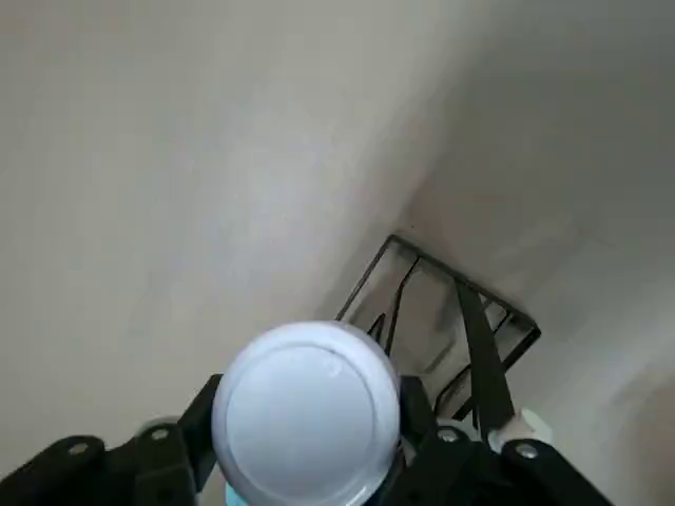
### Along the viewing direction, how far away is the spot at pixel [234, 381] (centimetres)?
12.5 cm

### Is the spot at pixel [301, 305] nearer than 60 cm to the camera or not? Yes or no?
yes

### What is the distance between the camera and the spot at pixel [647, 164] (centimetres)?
26.7 cm

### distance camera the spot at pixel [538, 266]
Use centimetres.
29.6 cm

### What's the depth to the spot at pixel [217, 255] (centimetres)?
33.4 cm

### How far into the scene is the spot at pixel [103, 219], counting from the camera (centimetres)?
34.1 cm

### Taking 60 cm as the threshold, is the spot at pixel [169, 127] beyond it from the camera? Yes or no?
no

